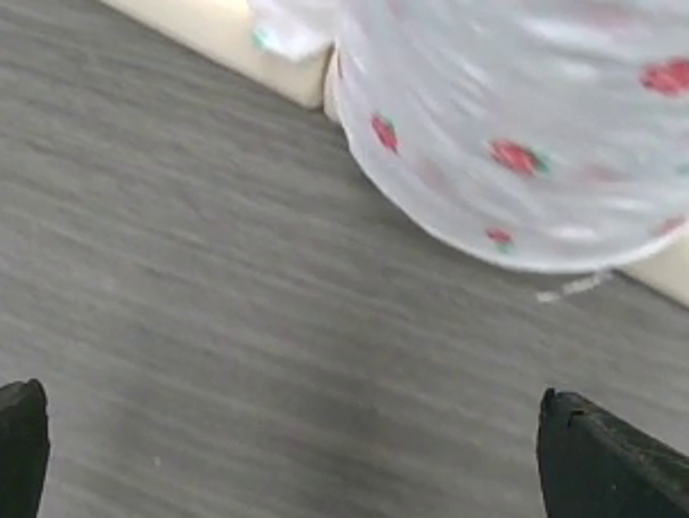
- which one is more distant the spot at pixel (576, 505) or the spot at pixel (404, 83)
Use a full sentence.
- Measured from the camera, the farther of the spot at pixel (576, 505) and the spot at pixel (404, 83) is the spot at pixel (404, 83).
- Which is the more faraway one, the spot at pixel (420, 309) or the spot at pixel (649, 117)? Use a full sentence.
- Between the spot at pixel (420, 309) and the spot at pixel (649, 117), the greater distance from the camera belongs to the spot at pixel (420, 309).
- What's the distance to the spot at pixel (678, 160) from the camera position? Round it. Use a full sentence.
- Along the camera's viewing axis, the spot at pixel (678, 160) is 16 cm out.
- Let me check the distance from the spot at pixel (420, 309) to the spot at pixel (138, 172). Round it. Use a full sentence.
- The spot at pixel (420, 309) and the spot at pixel (138, 172) sit about 9 cm from each other.
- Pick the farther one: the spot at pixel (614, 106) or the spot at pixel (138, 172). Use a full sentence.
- Between the spot at pixel (614, 106) and the spot at pixel (138, 172), the more distant from the lens is the spot at pixel (138, 172).
